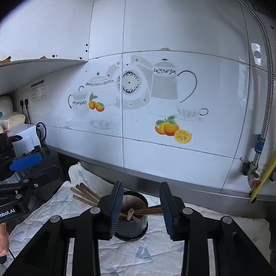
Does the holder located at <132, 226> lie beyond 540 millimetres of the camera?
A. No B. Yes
A. No
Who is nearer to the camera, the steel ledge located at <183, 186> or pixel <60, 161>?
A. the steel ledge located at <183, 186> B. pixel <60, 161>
A. the steel ledge located at <183, 186>
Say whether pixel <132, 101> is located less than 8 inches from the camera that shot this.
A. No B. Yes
A. No
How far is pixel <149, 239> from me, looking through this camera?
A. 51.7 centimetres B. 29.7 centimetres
B. 29.7 centimetres
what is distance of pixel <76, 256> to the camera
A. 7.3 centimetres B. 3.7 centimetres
B. 3.7 centimetres
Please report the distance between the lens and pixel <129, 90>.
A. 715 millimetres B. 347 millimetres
B. 347 millimetres
